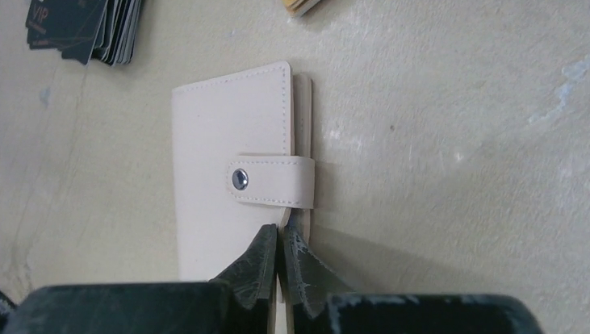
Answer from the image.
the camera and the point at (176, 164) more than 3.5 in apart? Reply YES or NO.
YES
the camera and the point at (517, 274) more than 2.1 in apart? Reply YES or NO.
YES
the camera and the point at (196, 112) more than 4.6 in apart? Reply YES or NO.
YES
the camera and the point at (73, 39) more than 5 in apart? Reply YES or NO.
YES
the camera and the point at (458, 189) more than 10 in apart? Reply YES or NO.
NO
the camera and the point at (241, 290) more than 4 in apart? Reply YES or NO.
NO
